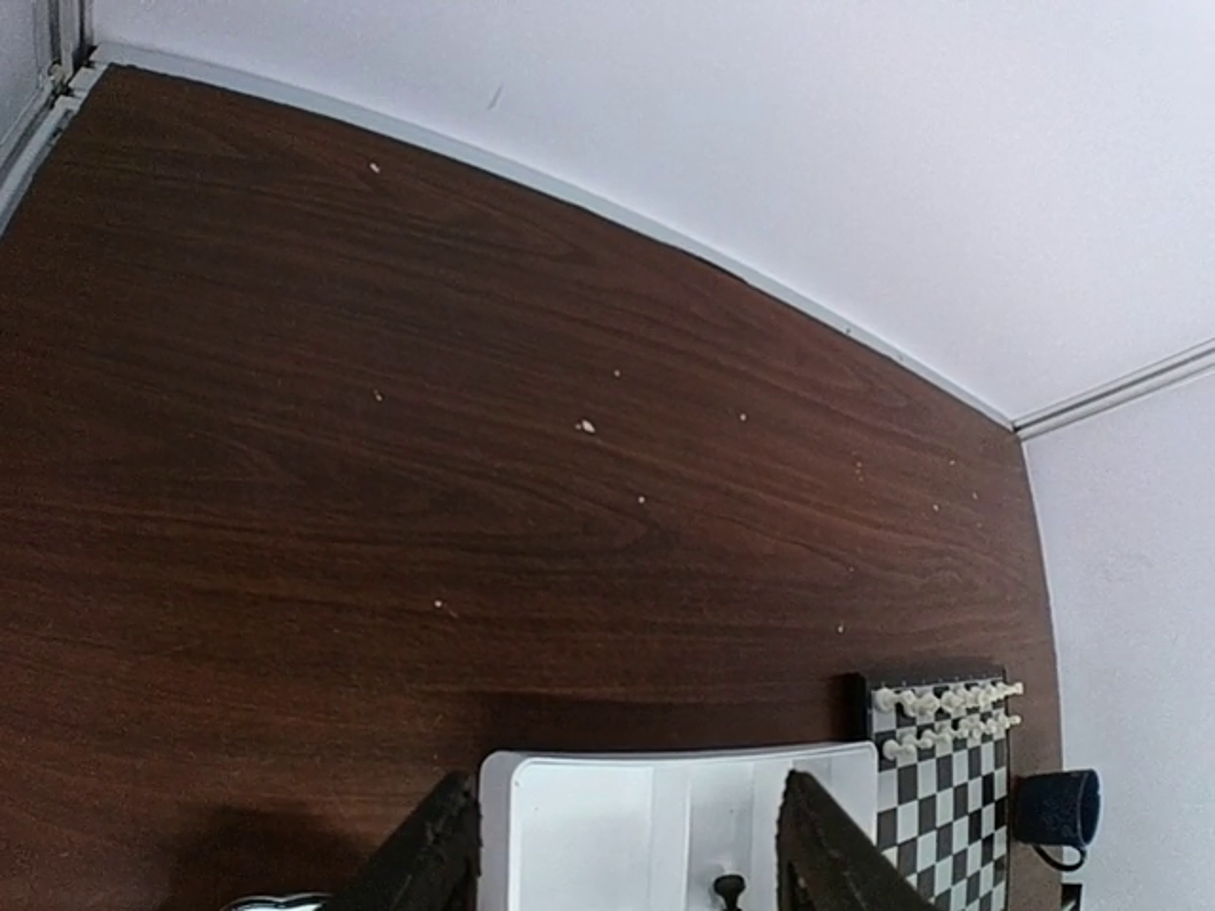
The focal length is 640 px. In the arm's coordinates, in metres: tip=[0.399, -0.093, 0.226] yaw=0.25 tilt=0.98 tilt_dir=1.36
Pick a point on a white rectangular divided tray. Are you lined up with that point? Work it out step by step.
White rectangular divided tray: pixel (631, 830)
Spot straight below the gripper: (368, 745)
Offset right in the image: about 0.144 m
Offset up in the image: about -0.041 m
Image right, in the arm's axes = (cos(yaw), sin(yaw)) = (cos(0.25), sin(0.25)) = (0.969, 0.247)
Image up, in the arm's axes = (-sin(yaw), cos(yaw)) = (-0.247, 0.969)
Move = offset right * image right + offset up * image up = 0.144 * (0.969, 0.247) + (-0.041) * (-0.247, 0.969) = (0.150, -0.004) m
Target = tip + move = (0.399, -0.093) + (0.150, -0.004) = (0.549, -0.097) m
Distance to move = sqrt(0.150^2 + (-0.004)^2) = 0.150 m
Lined up (within 0.02 m)? 0.150 >= 0.02, so no
